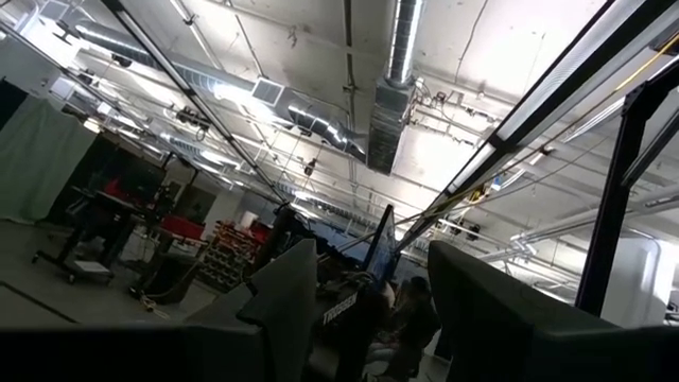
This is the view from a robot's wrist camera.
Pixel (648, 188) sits 2.87 meters from the camera.
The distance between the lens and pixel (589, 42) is 1.24 meters.
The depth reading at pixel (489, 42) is 2.25 meters.
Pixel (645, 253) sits 3.25 meters from the camera.
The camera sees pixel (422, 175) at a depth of 4.18 meters.
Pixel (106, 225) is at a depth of 3.60 meters.
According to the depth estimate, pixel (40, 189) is 3.96 meters from the camera.
